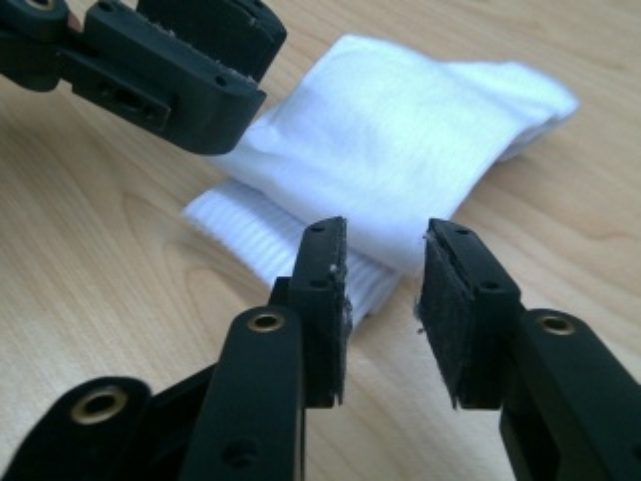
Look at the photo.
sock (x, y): (397, 129)
